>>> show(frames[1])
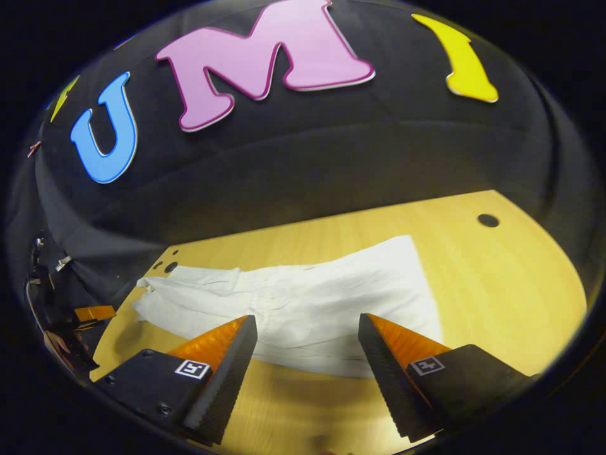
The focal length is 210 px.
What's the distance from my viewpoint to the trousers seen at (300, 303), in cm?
Approximately 26.5 cm

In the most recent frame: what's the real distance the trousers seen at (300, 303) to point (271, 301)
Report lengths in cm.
Approximately 5.0 cm

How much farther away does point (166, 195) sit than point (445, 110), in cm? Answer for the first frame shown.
Approximately 18.5 cm

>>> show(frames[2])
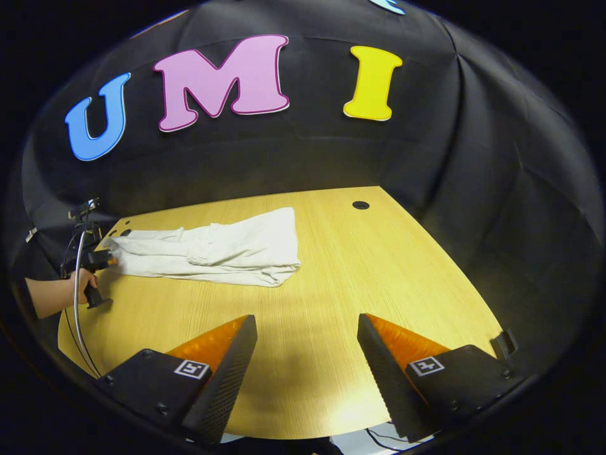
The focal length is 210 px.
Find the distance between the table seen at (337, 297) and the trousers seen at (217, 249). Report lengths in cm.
Approximately 28.5 cm

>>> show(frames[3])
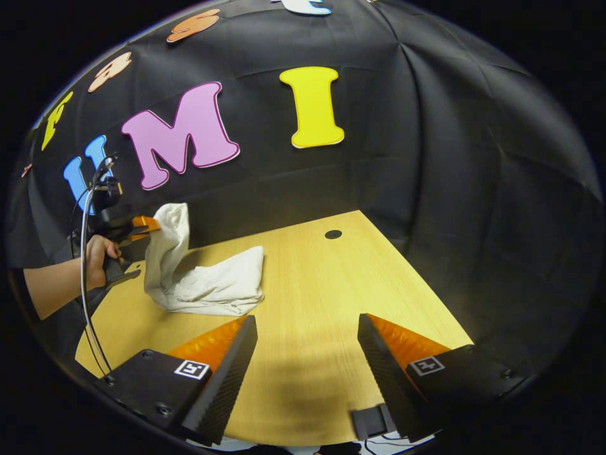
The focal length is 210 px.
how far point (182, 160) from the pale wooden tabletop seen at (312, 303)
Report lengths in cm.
Approximately 57.7 cm

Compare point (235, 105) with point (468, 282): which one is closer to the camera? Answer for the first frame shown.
Point (468, 282)

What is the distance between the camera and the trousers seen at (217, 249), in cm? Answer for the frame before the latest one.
Approximately 42.9 cm

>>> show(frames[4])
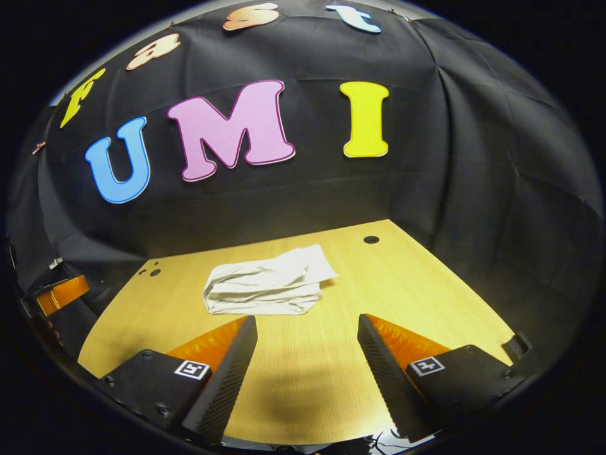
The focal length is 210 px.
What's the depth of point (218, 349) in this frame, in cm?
Approximately 9.1 cm

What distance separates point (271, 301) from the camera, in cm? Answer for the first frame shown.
Approximately 28.8 cm

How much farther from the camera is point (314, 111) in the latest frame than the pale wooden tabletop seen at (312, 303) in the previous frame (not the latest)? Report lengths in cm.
10.7 cm

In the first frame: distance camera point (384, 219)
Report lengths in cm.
Approximately 42.1 cm

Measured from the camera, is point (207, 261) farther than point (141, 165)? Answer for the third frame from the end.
No

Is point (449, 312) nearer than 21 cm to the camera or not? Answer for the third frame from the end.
No

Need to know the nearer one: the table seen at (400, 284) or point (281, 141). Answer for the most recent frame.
The table seen at (400, 284)

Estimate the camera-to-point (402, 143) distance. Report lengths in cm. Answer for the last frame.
Approximately 59.8 cm

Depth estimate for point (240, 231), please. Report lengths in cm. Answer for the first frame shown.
Approximately 53.5 cm

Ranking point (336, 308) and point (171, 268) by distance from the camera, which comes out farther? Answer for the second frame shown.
Point (171, 268)

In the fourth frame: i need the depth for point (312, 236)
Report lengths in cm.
Approximately 75.8 cm

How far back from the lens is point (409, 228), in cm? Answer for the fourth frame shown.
Approximately 79.9 cm

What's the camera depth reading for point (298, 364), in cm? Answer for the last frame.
Approximately 29.0 cm

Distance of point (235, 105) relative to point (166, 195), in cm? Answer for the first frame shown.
Approximately 31.9 cm

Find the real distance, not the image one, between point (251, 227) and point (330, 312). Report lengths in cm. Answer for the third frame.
Approximately 47.4 cm

